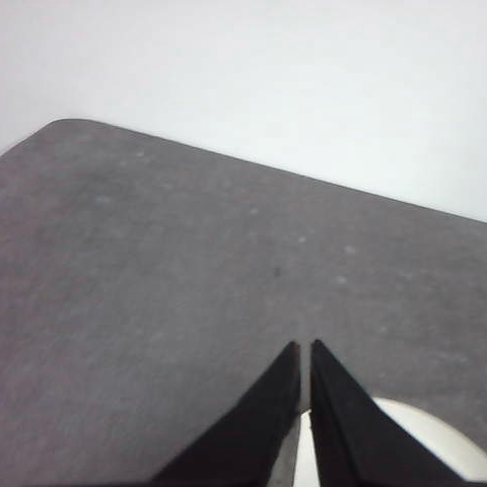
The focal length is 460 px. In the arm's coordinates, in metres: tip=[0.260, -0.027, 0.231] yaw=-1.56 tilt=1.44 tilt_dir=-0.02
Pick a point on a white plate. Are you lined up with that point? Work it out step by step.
White plate: at (451, 453)
Spot straight below the gripper: below the picture
Gap right in the picture: about 0.160 m
Gap up in the picture: about 0.137 m
Picture right, in the arm's axes = (cos(yaw), sin(yaw)) = (cos(-1.56), sin(-1.56)) = (0.011, -1.000)
Picture up, in the arm's axes = (-sin(yaw), cos(yaw)) = (1.000, 0.011)
Move = gap right * picture right + gap up * picture up = 0.160 * (0.011, -1.000) + 0.137 * (1.000, 0.011) = (0.139, -0.158) m
New position = tip + move = (0.260, -0.027) + (0.139, -0.158) = (0.399, -0.185) m
Distance to move = sqrt(0.139^2 + (-0.158)^2) = 0.210 m
Lined up (within 0.02 m)? 0.210 >= 0.02, so no
